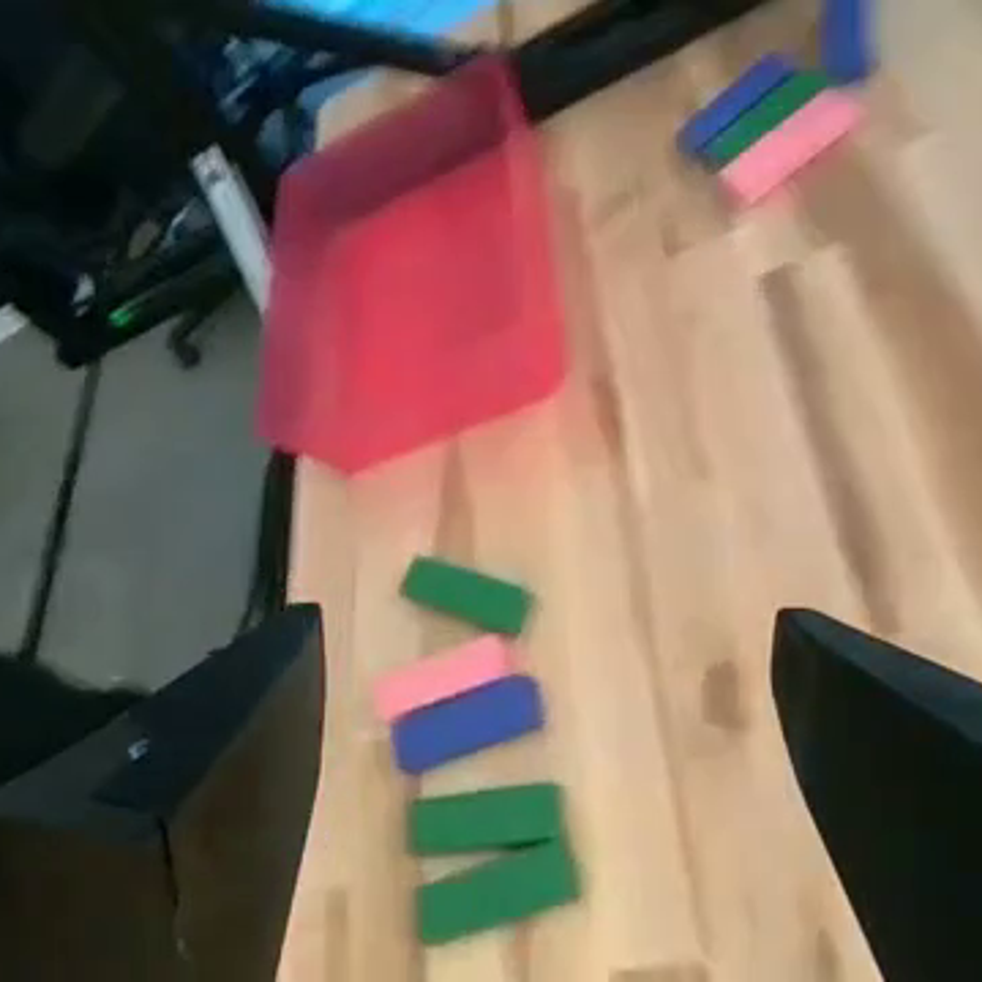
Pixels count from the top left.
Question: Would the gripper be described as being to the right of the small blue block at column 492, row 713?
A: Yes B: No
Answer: A

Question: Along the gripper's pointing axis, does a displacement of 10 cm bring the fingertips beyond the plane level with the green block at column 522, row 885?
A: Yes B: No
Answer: B

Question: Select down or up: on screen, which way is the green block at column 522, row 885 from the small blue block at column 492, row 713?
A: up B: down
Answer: B

